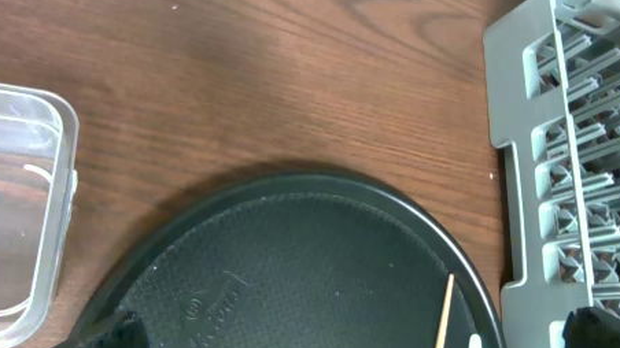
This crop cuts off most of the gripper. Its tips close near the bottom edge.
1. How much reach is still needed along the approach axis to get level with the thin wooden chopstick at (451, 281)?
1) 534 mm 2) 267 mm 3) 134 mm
2
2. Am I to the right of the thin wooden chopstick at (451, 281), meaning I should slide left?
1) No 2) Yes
1
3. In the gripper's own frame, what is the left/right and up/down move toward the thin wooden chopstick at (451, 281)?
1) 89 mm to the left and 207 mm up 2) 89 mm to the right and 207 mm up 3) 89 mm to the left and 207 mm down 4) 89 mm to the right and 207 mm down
4
